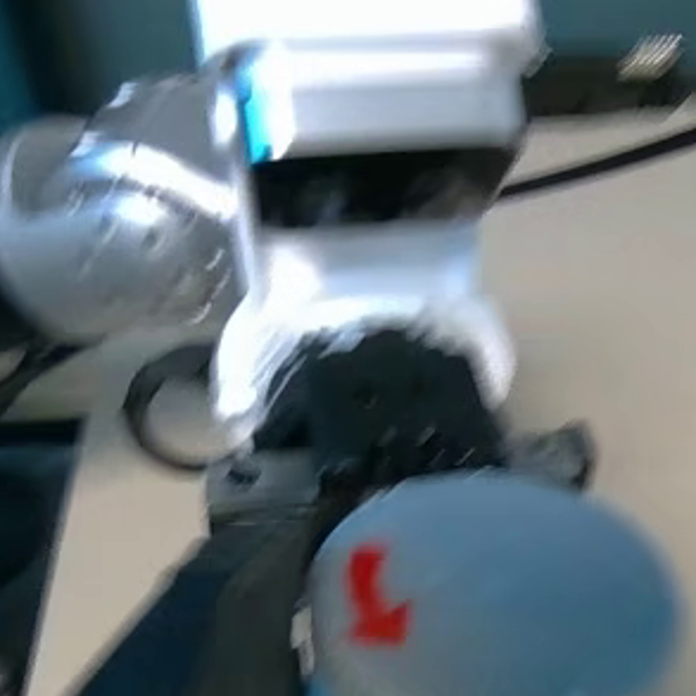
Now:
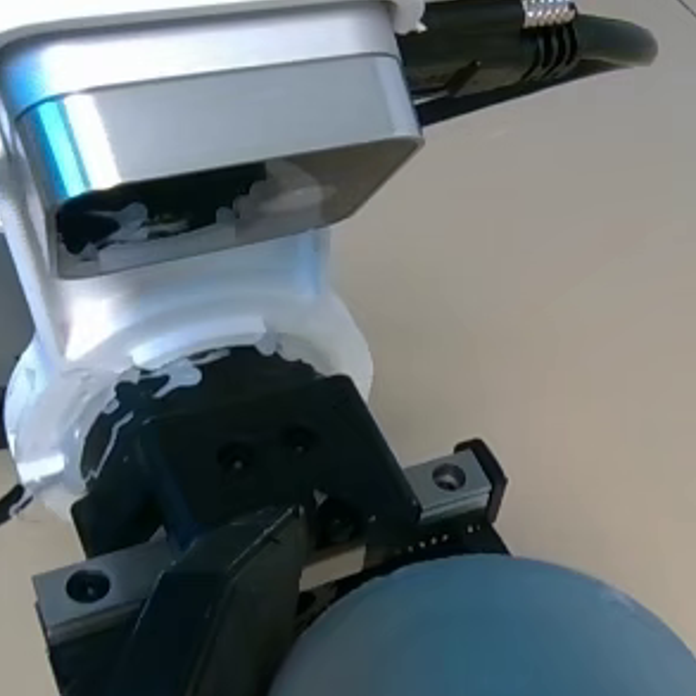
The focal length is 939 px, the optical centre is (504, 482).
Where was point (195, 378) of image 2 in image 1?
[358, 339]
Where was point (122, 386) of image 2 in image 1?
[302, 342]
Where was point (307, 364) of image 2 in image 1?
[450, 341]
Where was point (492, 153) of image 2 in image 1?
out of view
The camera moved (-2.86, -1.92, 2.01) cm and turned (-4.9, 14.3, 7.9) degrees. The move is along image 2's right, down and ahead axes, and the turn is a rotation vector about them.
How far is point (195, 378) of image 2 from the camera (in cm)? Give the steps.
Match in image 1: (358, 339)
Lens distortion: small
With the camera's turn undone = (358, 339) rotated by (4.9, -14.3, -7.9) degrees = (72, 282)
Shift in x = 72 - 195 = -123 px
Pixels from centre = 72 - 504 = -432 px
Depth = (focal length × move right - pixels from centre × move ahead) / shift = (939 × (-2.86) - (-432) × 2.01) / (-123) = (-2685.54 - (-868.32)) / (-123) = -1817.22 / (-123) = 14.8 cm
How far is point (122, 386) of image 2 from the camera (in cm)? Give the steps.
Match in image 1: (302, 342)
Lens distortion: small
With the camera's turn undone = (302, 342) rotated by (4.9, -14.3, -7.9) degrees = (6, 291)
Shift in x = 6 - 122 = -116 px
Pixels from centre = 6 - 504 = -498 px
Depth = (focal length × move right - pixels from centre × move ahead) / shift = (939 × (-2.86) - (-498) × 2.01) / (-116) = (-2685.54 - (-1000.98)) / (-116) = -1684.56 / (-116) = 14.5 cm
